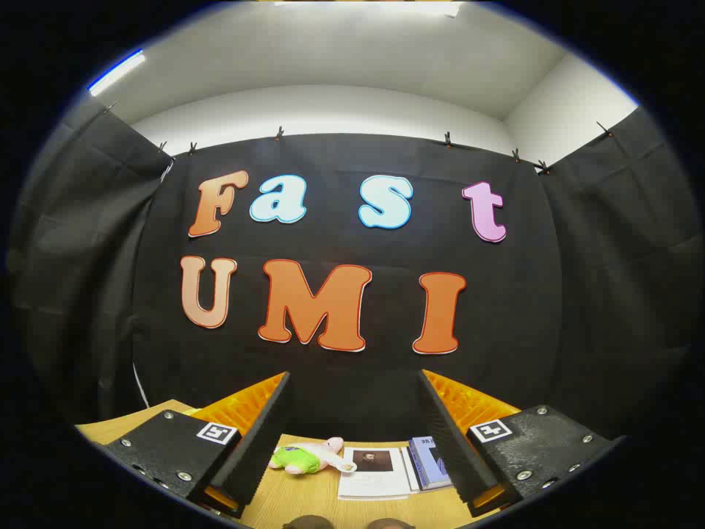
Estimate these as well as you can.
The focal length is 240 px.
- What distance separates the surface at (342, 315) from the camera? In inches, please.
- 30.4 inches
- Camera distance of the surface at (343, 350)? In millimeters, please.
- 741 millimeters
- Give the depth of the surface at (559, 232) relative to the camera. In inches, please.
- 34.6 inches
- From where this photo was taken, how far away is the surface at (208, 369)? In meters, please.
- 0.722 meters
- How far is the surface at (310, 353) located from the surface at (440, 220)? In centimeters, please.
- 73.3 centimeters
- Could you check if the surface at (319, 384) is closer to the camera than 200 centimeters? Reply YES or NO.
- YES
